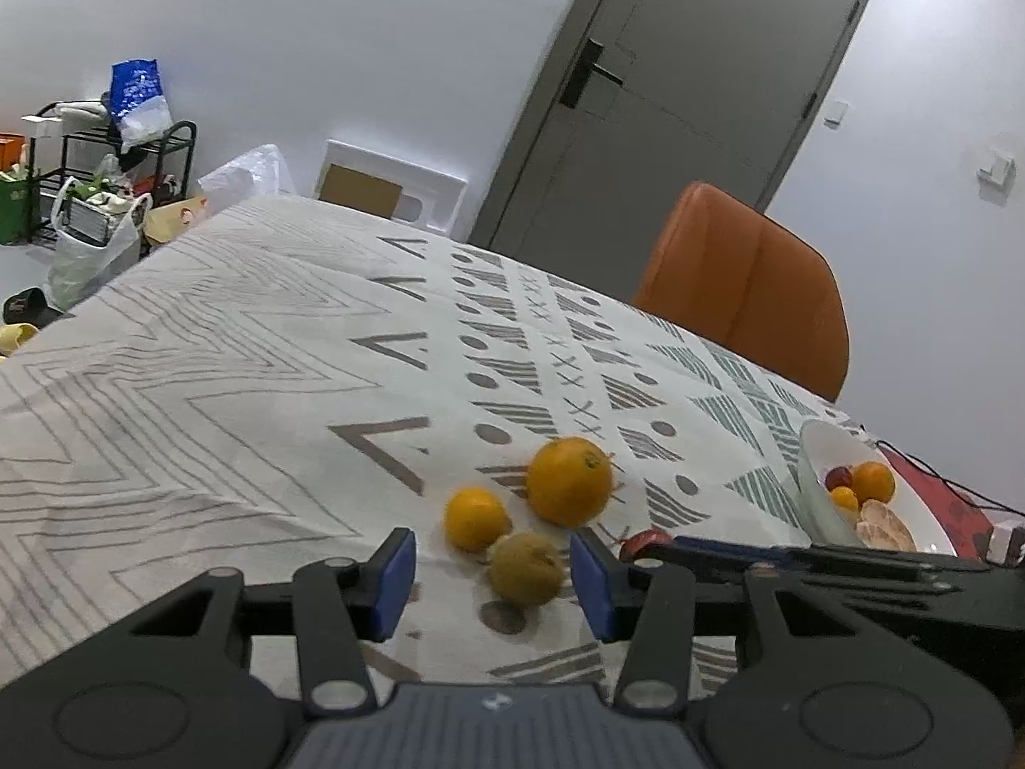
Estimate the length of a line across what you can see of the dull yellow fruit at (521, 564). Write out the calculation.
True span ≈ 2.9 cm
Opposite edges: (513, 533), (534, 608)
Apparent span = sqrt((534 - 513)^2 + (608 - 533)^2) = 78 px
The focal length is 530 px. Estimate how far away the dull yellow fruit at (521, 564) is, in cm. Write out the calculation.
Depth = focal length * true span / apparent span = 530 * 2.9 / 78 = 19.7 cm
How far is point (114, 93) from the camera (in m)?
1.06
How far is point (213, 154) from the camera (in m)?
1.42
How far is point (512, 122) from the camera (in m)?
1.44
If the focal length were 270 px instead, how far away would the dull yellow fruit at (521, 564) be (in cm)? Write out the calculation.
Depth = focal length * true span / apparent span = 270 * 2.9 / 78 = 10.0 cm
